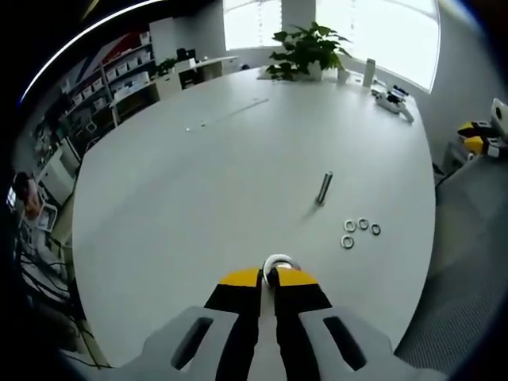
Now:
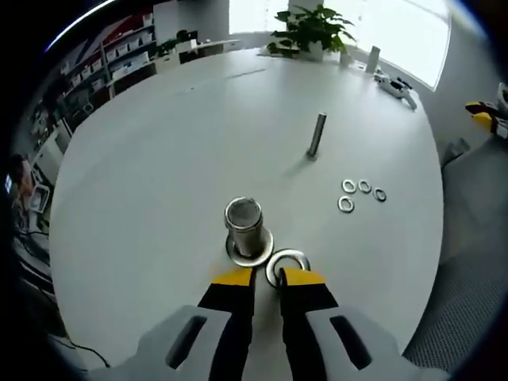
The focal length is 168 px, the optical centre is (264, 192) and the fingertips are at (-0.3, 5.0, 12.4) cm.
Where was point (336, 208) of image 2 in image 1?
[339, 246]
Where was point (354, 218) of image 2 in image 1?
[354, 253]
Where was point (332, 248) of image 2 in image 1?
[337, 277]
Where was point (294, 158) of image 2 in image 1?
[305, 206]
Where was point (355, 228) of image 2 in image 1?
[355, 262]
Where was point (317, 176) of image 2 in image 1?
[324, 220]
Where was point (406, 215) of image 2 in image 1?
[398, 244]
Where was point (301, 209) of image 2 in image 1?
[312, 250]
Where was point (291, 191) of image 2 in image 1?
[304, 236]
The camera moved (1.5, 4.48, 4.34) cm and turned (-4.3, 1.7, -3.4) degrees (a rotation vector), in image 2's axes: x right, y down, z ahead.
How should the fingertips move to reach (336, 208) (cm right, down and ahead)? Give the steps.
In image 1: (339, 246)
Lens distortion: too large to triangulate
Estimated depth ≈ 15.7 cm
Right of the camera ≈ 7.3 cm
Down from the camera ≈ 1.6 cm
From the fingertips = (right, down, depth) − fingertips = (7.3, 1.6, 15.7) − (-0.3, 5.0, 12.4) = (7.6, -3.4, 3.3) cm
If I closed now, would that point be between the fingertips? no
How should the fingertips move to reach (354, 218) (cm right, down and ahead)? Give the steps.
In image 1: (354, 253)
Lens distortion: too large to triangulate
Estimated depth ≈ 15.0 cm
Right of the camera ≈ 9.1 cm
Down from the camera ≈ 2.6 cm
From the fingertips = (right, down, depth) − fingertips = (9.1, 2.6, 15.0) − (-0.3, 5.0, 12.4) = (9.4, -2.4, 2.6) cm
If I closed now, would that point be between the fingertips? no
